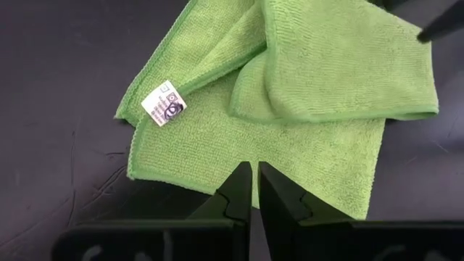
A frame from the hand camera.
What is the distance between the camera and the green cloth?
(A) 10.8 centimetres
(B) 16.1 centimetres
B

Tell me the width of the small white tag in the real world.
2.1 centimetres

